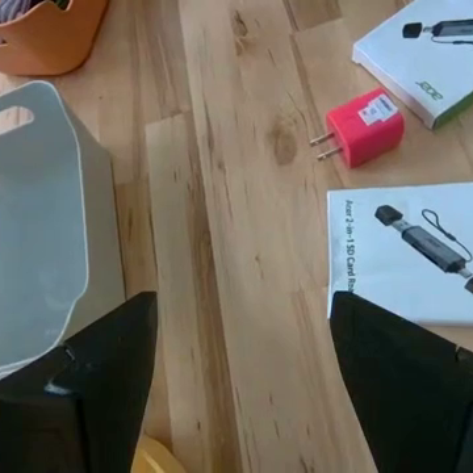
To point right at the orange bin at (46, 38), I need to shift 6.2 inches left and 3.7 inches up.
Compared with the jaws, the white box at (400, 275) is off to the right.
